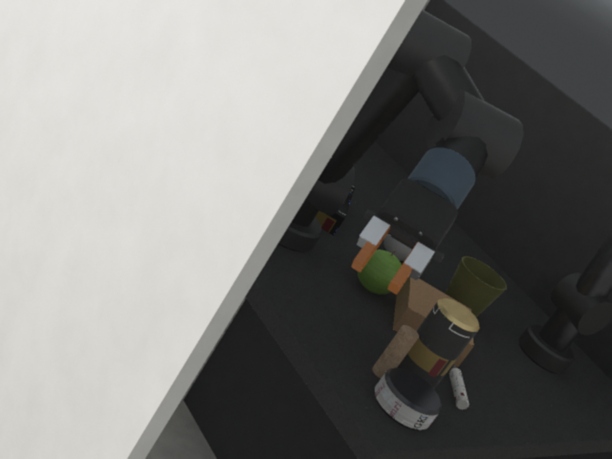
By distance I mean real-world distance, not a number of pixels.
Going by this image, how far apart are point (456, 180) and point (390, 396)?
28.2 centimetres

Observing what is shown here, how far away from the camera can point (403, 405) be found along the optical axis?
3.811 feet

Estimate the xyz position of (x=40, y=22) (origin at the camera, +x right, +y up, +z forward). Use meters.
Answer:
(-0.302, 0.235, 1.060)

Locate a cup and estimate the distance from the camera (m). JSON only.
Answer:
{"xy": [473, 287], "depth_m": 1.526}

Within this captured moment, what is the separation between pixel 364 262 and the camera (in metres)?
1.09

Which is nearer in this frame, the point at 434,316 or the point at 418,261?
the point at 418,261

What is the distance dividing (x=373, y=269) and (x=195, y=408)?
1.27 m

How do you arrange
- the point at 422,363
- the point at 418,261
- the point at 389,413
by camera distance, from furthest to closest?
the point at 422,363 → the point at 389,413 → the point at 418,261

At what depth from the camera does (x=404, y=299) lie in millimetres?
1428

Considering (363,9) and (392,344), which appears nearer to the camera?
(363,9)

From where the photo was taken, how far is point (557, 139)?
184.1cm

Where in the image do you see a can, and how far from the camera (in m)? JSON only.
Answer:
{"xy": [440, 340], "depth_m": 1.232}

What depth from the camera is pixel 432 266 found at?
1705mm

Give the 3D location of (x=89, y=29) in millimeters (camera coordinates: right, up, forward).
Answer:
(-227, 210, 977)

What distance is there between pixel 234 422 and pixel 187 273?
66.84 inches

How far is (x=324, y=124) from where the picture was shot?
2.298ft

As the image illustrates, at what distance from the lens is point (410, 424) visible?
3.836 feet

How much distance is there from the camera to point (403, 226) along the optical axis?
1117 millimetres

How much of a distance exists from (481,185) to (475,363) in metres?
0.60
